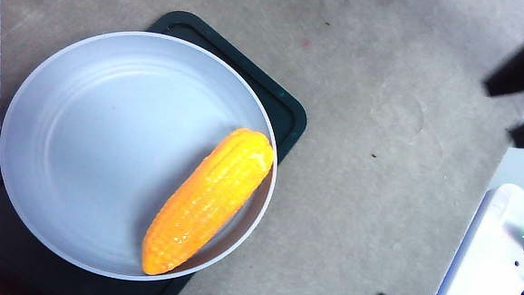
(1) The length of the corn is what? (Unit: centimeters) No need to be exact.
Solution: 14 cm.
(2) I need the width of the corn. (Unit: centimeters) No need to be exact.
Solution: 4 cm.
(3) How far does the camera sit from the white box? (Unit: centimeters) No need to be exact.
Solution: 43 cm.
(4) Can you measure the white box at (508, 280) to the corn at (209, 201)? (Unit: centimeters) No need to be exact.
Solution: 32 cm.
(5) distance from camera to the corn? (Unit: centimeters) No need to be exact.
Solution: 30 cm.
